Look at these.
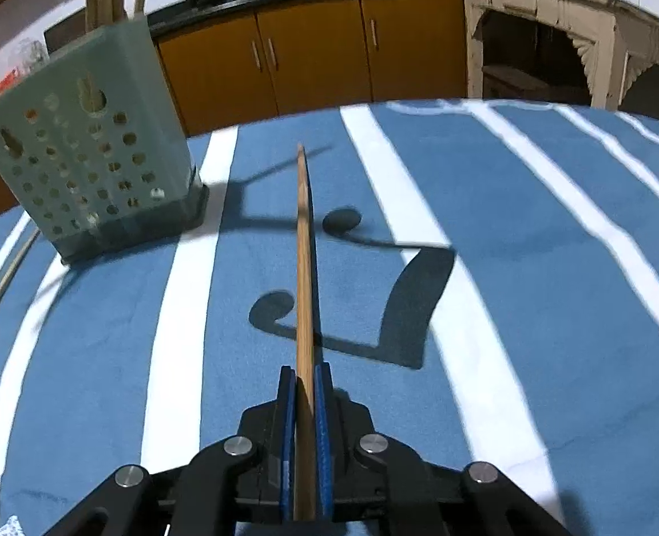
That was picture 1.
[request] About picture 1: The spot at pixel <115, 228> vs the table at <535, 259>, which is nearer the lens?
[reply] The table at <535, 259>.
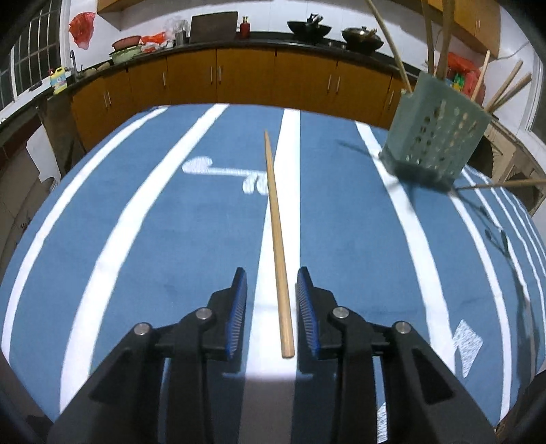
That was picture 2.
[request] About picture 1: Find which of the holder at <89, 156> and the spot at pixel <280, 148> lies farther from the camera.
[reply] The spot at pixel <280, 148>.
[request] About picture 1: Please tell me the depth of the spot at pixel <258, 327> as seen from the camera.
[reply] 16.1 centimetres.
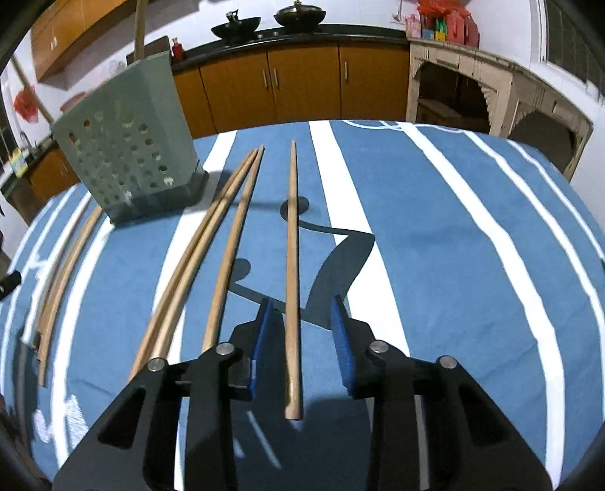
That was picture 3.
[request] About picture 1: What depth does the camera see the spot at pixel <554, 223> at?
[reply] 18.9 centimetres.
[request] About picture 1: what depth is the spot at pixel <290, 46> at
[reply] 110.8 centimetres.
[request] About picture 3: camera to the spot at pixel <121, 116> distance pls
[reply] 11.9 centimetres.
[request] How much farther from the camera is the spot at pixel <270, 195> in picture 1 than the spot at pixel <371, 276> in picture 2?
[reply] 9.8 centimetres.
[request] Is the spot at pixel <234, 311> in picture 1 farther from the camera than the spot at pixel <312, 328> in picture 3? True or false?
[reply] True.
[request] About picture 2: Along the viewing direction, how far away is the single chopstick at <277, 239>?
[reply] 15.4 centimetres.
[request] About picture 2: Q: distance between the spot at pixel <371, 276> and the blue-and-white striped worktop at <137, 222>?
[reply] 19.5 centimetres.
